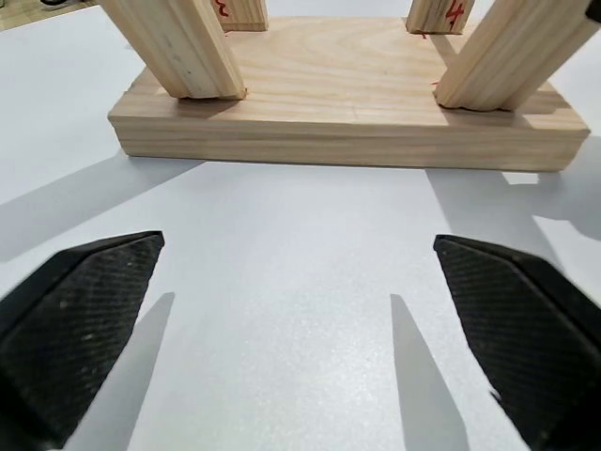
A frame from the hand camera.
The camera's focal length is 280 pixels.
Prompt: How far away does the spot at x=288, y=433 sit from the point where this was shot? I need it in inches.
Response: 3.7in

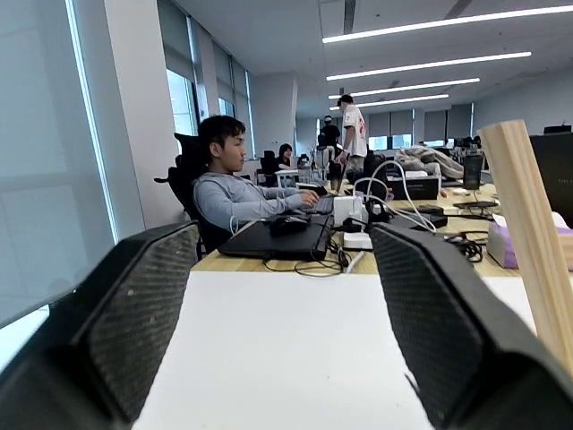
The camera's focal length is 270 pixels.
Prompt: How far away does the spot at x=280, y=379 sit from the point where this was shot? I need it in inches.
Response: 10.8in

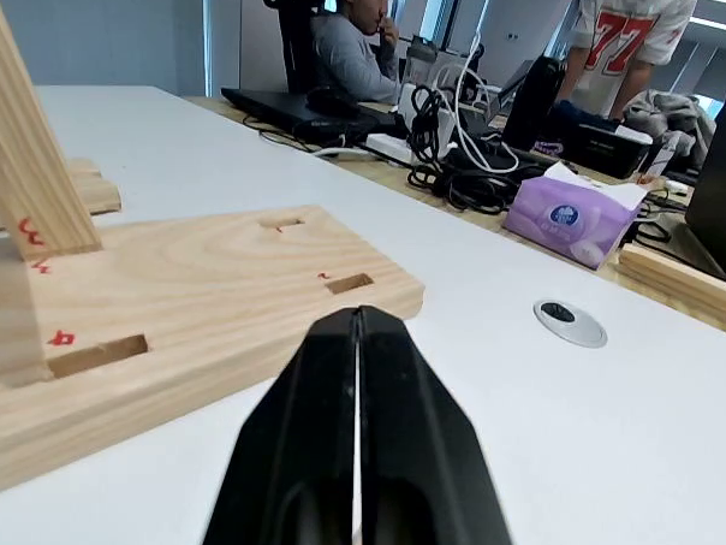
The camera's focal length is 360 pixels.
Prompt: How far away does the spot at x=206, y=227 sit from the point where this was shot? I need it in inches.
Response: 9.8in

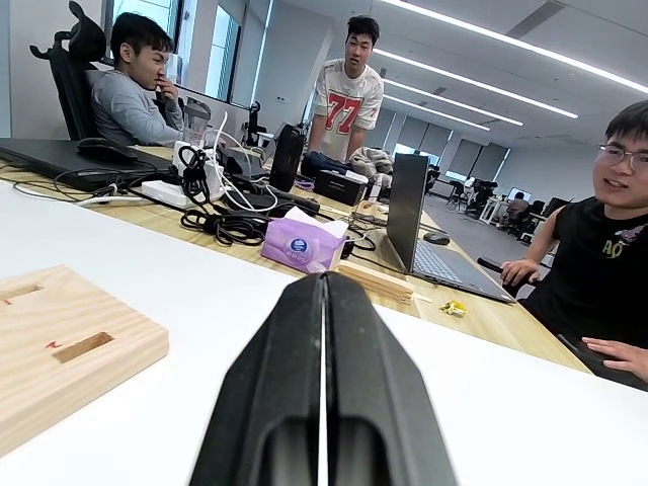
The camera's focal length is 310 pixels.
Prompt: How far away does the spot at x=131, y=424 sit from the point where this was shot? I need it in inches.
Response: 7.9in

